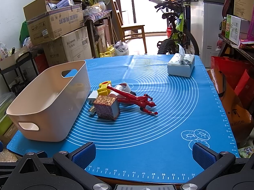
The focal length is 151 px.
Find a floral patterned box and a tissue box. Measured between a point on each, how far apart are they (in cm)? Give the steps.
Floral patterned box: pixel (106, 107), depth: about 37.9 cm
Tissue box: pixel (180, 65), depth: about 53.4 cm
Offset across the image: about 28.0 cm
Depth offset = 53.4 - 37.9 = 15.5 cm
Straight-line distance = sqrt(offset across the image^2 + depth offset^2) = sqrt(28.0^2 + 15.5^2) = 32.0 cm
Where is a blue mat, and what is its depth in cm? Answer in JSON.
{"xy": [147, 128], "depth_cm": 37.1}
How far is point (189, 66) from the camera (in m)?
0.525
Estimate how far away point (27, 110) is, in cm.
37.6
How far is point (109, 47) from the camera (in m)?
1.790
